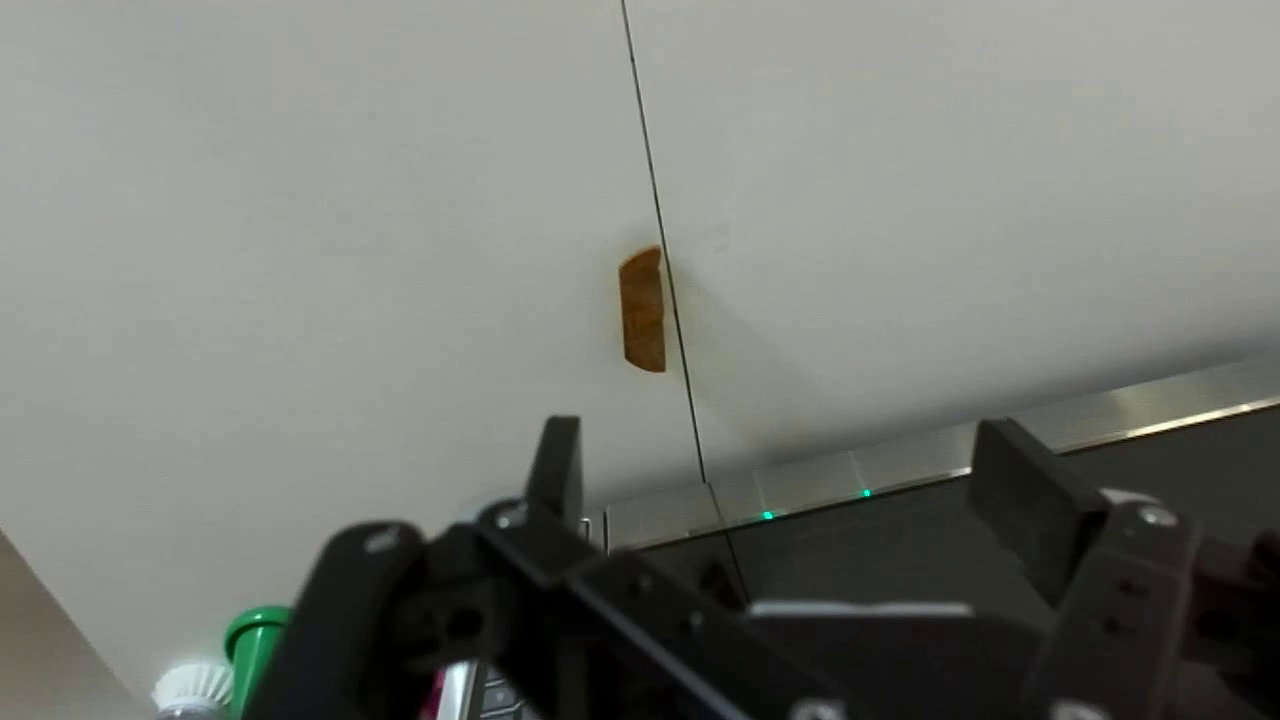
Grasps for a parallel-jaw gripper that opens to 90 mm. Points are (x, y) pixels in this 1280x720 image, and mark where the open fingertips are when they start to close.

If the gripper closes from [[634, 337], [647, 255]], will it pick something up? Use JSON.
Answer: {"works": false, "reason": "too_narrow"}

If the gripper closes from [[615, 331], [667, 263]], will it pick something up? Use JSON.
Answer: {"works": false, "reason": "finger_hits_object"}

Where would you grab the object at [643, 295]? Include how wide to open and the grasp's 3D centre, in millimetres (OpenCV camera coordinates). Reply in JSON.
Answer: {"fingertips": [[603, 307], [678, 302]], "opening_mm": 43, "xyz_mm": [-1, -33, 418]}

